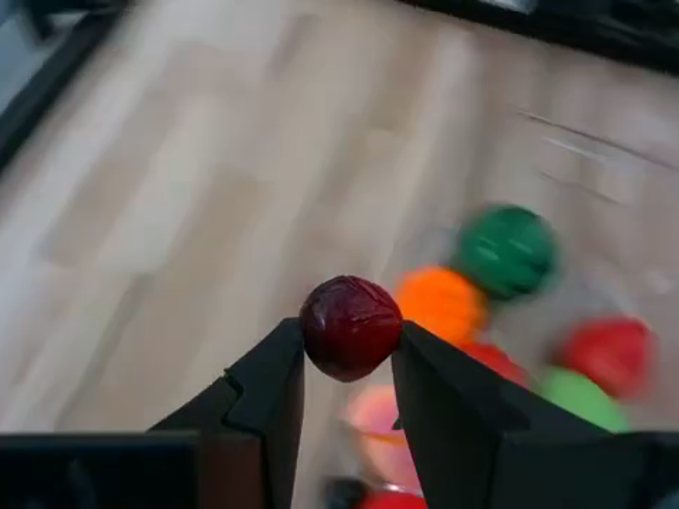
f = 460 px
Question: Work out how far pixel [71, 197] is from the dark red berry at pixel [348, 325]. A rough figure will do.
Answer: 12 in

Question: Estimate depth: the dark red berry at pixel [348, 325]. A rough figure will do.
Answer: 4 in

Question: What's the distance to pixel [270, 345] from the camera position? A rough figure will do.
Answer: 3 in

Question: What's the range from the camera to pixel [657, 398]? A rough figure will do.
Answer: 12 in

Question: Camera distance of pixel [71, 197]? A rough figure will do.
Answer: 12 in

